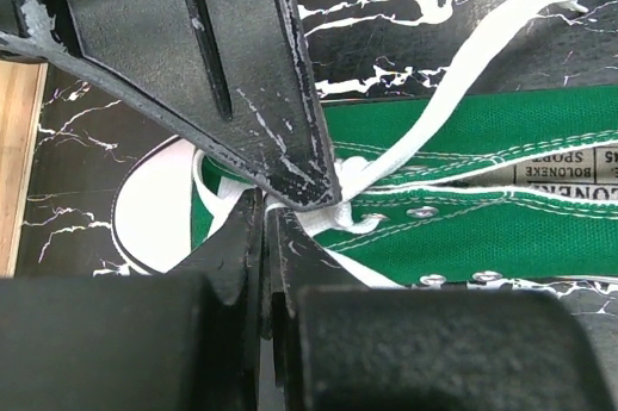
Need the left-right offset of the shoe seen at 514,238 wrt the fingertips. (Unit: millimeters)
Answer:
74 to the right
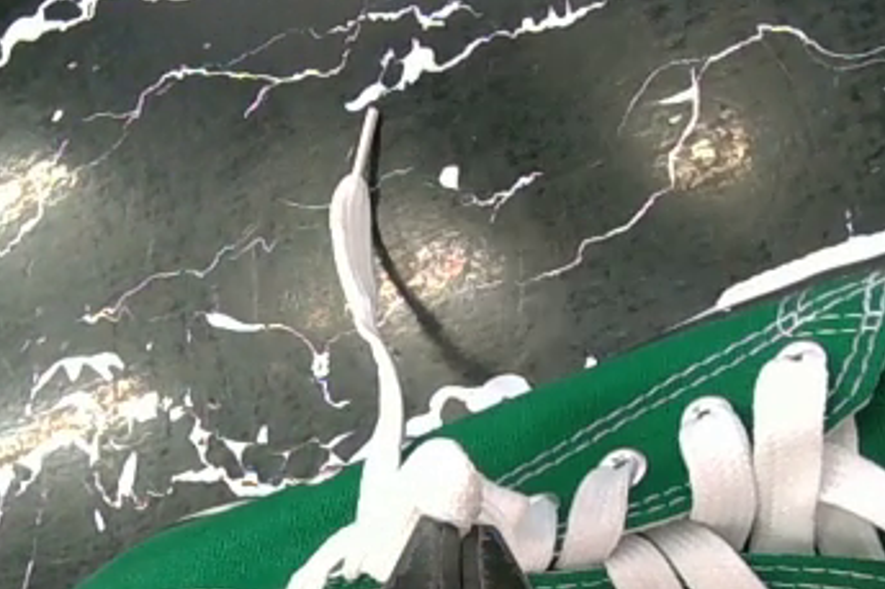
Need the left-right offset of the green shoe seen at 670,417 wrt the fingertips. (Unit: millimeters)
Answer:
37 to the right
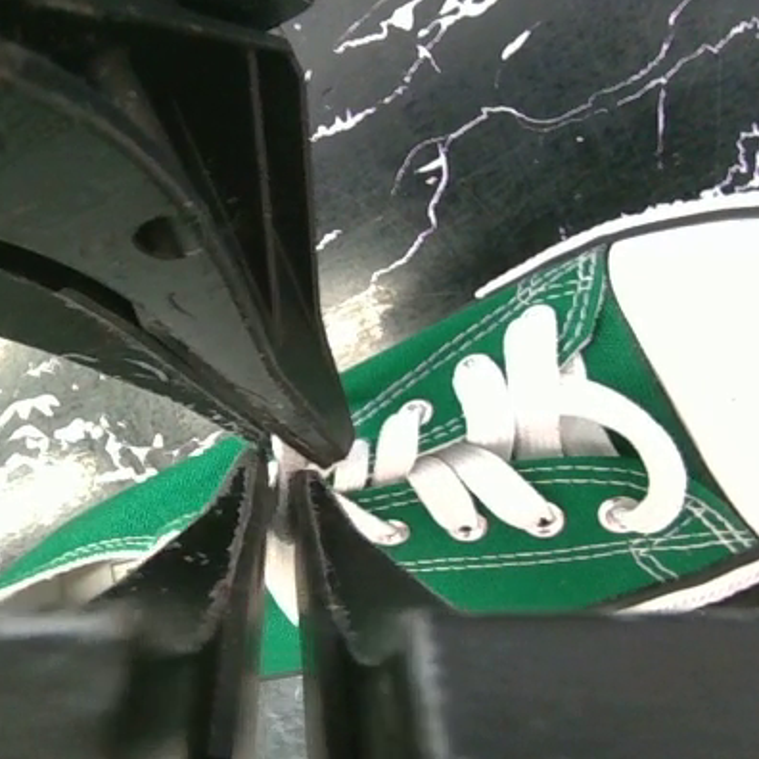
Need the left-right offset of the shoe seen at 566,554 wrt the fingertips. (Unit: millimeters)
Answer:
66 to the right
